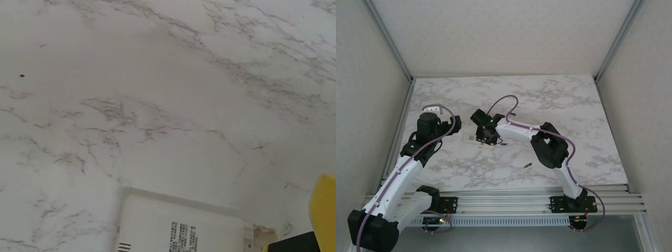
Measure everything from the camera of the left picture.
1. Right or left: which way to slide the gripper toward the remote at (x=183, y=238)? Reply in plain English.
The lateral correction needed for the remote at (x=183, y=238) is to the right.
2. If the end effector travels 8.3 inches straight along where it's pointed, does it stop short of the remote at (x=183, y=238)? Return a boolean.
False
